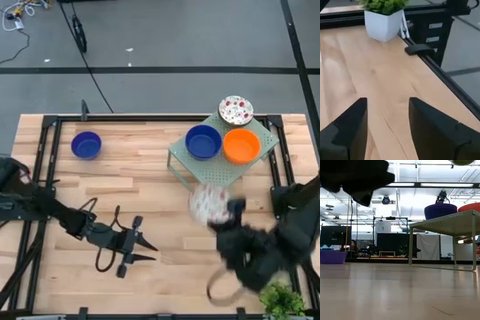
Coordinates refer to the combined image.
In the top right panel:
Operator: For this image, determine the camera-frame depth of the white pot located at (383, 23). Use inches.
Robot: The white pot located at (383, 23) sits about 17.0 inches away.
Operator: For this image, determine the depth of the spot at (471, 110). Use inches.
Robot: The spot at (471, 110) sits about 12.1 inches away.
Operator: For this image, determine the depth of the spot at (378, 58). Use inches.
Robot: The spot at (378, 58) sits about 16.0 inches away.
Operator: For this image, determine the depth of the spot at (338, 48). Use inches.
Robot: The spot at (338, 48) sits about 16.7 inches away.
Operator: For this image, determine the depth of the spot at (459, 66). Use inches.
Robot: The spot at (459, 66) sits about 77.8 inches away.
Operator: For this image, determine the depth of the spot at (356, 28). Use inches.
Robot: The spot at (356, 28) sits about 20.4 inches away.
